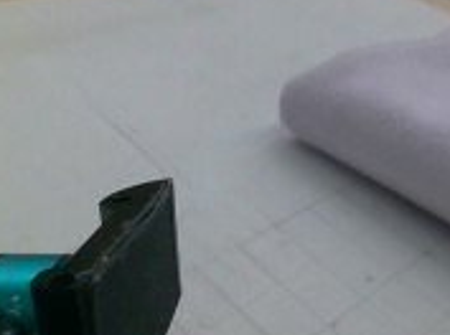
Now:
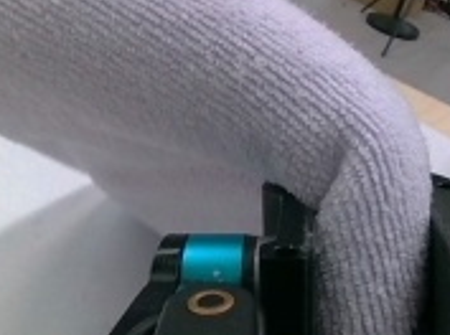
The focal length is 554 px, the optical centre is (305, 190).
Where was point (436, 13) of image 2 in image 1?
out of view
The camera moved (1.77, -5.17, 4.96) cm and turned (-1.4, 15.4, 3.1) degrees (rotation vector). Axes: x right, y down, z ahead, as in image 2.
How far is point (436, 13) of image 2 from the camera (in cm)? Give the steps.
Same point in image 1: out of view, so can't triangulate
Depth by eye ≈ 312.5 cm
